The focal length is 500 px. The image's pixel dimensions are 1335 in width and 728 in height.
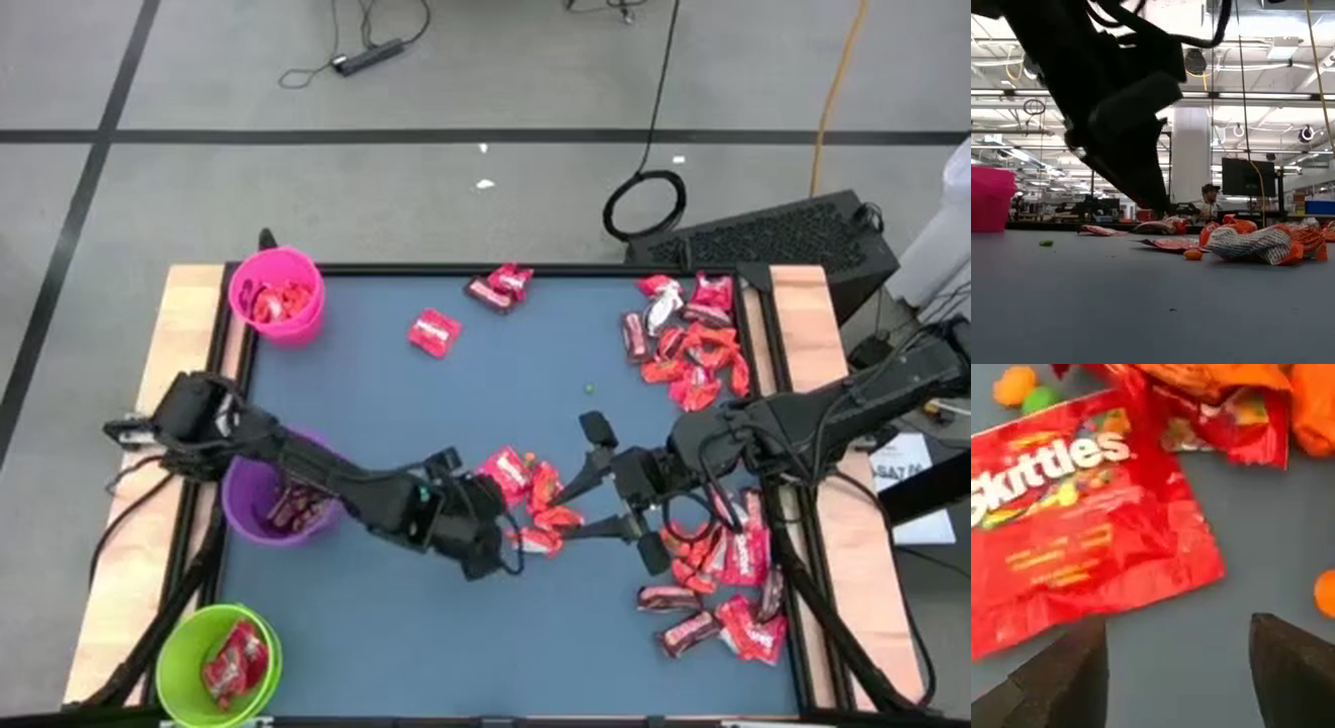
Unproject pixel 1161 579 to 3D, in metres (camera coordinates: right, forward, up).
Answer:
(0.002, 0.147, -0.010)

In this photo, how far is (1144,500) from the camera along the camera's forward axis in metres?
0.153

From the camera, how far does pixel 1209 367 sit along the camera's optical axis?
0.457 feet

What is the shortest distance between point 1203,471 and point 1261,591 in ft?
0.139

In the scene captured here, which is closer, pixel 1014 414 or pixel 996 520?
pixel 996 520

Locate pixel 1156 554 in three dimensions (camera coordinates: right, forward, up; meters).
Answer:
(0.001, 0.149, -0.003)

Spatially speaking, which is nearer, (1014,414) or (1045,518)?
(1045,518)

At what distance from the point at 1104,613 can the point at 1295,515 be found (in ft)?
0.211

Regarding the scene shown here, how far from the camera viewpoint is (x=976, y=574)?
0.501 feet

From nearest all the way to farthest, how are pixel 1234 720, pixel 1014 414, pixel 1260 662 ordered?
1. pixel 1260 662
2. pixel 1234 720
3. pixel 1014 414

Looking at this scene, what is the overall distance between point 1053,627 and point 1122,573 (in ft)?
0.088

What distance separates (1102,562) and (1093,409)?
0.170 ft

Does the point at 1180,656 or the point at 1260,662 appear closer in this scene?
the point at 1260,662

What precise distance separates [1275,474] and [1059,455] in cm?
6.8

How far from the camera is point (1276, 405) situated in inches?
5.79

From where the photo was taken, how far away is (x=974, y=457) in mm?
162

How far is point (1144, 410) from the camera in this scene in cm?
15.2

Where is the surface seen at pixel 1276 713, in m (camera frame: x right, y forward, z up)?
(0.022, 0.089, -0.030)

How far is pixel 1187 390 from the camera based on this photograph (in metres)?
0.143

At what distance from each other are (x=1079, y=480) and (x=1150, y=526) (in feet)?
0.087

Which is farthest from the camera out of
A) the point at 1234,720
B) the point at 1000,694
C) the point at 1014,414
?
the point at 1014,414

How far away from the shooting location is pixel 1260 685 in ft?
0.321

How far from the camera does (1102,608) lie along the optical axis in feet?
0.481
